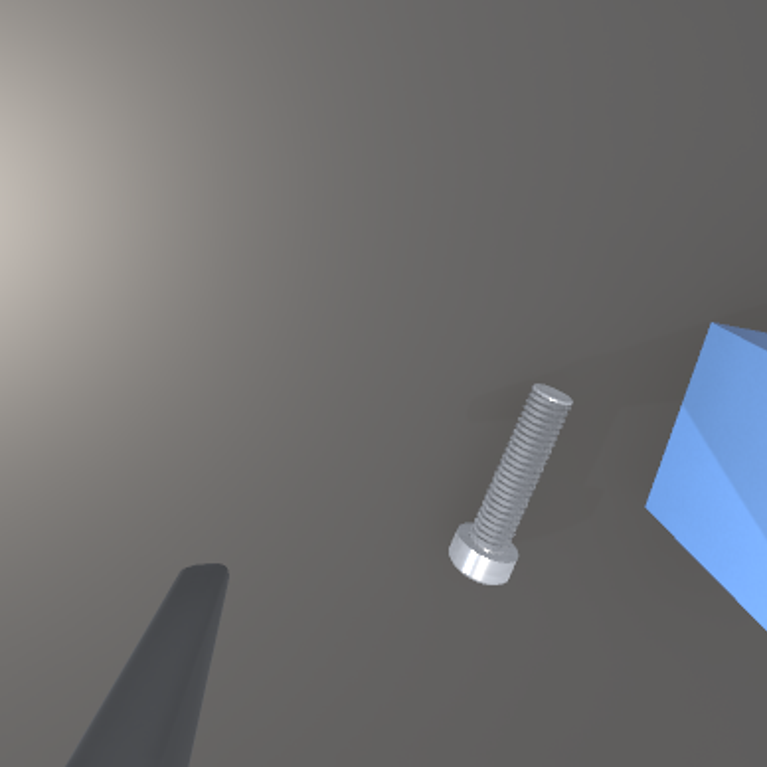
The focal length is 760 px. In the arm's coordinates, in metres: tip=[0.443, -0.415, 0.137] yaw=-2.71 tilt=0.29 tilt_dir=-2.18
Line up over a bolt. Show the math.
Bolt: at (511, 491)
Where the gripper would land: (454, 446)
Gap right in the image ≈ 0.007 m
Gap up in the image ≈ -0.006 m
Image right, in the arm's axes = (cos(yaw), sin(yaw)) = (cos(-2.71), sin(-2.71)) = (-0.908, -0.418)
Image up, in the arm's axes = (-sin(yaw), cos(yaw)) = (0.418, -0.908)
Move = gap right × image right + gap up × image up = 0.007 × (-0.908, -0.418) + (-0.006) × (0.418, -0.908) = (-0.009, 0.003) m
New position = tip + move = (0.443, -0.415) + (-0.009, 0.003) = (0.434, -0.412) m
Distance to move = √((-0.009)² + 0.003²) = 0.009 m
Lined up before moving (within 0.02 m)? 0.009 < 0.02, so yes
